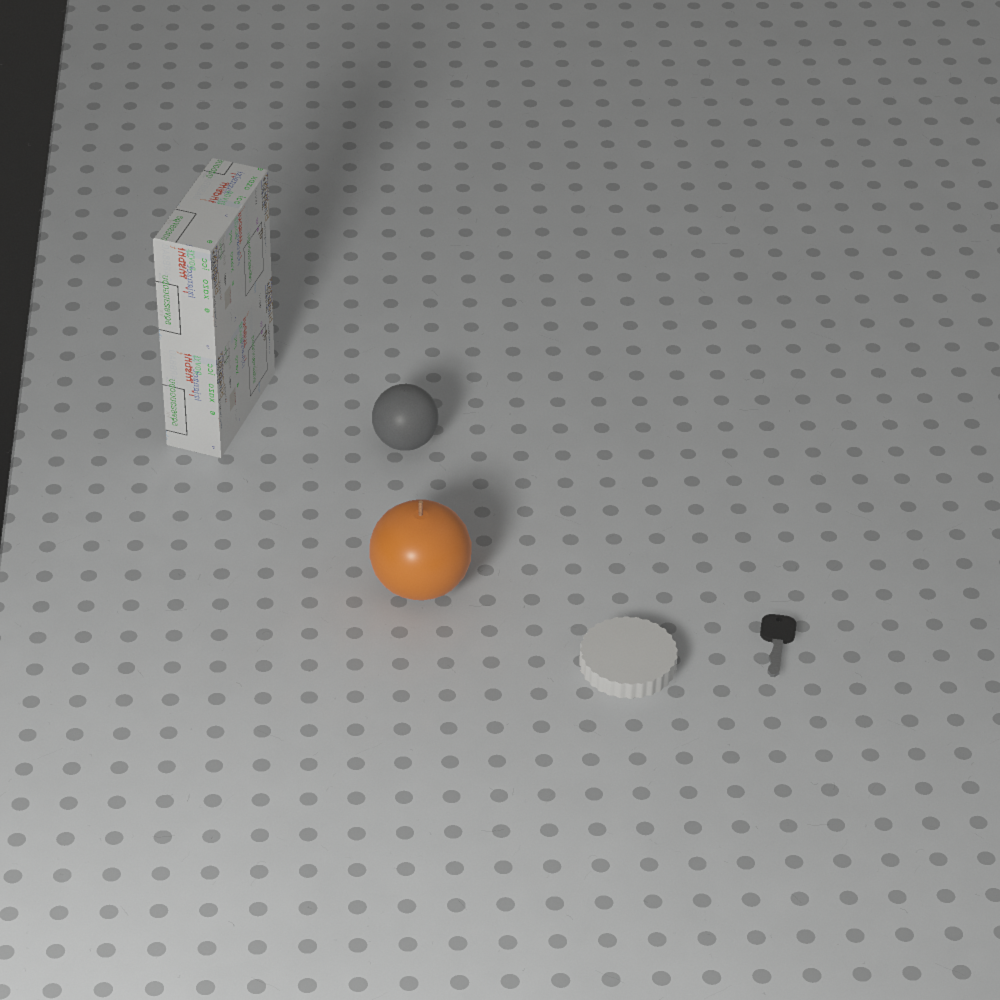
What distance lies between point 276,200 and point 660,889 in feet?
2.258

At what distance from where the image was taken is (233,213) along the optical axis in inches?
71.77

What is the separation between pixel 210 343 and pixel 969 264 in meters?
0.563

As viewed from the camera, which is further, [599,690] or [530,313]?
[530,313]

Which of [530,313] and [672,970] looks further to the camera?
[530,313]

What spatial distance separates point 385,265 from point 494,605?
0.350m

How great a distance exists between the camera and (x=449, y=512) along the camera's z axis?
5.869 feet

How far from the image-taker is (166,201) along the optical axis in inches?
83.14

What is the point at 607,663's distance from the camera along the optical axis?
68.98 inches

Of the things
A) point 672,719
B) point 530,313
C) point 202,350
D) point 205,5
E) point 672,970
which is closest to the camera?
point 672,970

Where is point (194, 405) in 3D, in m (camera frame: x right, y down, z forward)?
(-0.193, -0.060, 1.879)

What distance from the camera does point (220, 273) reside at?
1820mm

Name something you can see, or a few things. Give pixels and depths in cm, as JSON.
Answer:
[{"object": "key", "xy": [778, 636], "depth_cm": 178.4}, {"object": "ball", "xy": [405, 417], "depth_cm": 188.2}]

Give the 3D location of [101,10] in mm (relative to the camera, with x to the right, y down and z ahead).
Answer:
(-308, -379, 2299)

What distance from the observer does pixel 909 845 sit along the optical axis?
1.665 metres

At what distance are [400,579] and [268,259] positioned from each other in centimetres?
25.3

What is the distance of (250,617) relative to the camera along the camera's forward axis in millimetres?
1792

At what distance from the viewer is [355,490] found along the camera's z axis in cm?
188.2
